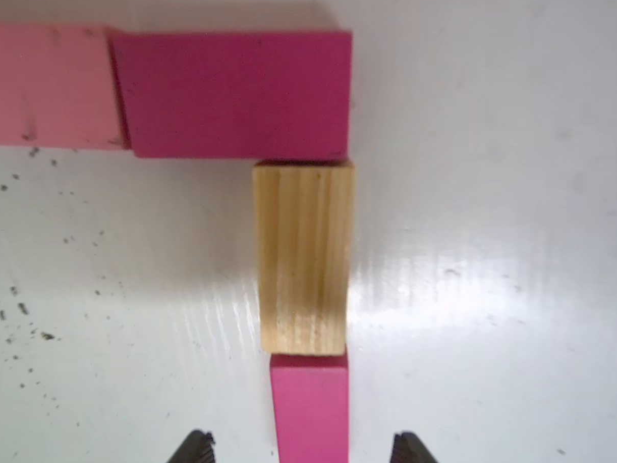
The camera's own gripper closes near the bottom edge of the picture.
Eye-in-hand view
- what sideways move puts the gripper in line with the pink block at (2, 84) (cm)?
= left 7.9
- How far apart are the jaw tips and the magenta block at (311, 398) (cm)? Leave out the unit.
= 3.0
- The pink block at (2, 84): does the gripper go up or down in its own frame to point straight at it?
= up
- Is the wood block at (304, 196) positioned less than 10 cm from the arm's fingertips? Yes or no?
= yes
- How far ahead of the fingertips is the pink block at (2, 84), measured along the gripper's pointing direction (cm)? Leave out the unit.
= 3.6
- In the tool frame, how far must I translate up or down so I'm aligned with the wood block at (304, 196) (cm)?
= up 5.8
